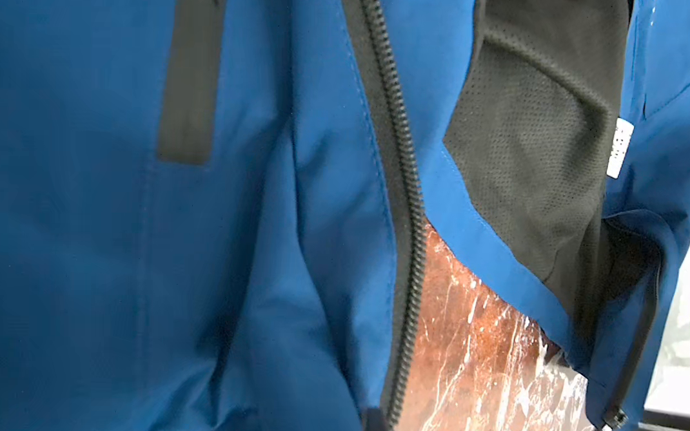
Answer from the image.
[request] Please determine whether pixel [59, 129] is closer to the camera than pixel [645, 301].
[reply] Yes.
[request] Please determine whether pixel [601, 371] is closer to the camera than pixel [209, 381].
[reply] No.
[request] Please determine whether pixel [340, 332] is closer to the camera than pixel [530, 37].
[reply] Yes.
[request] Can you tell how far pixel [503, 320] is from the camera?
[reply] 277mm.
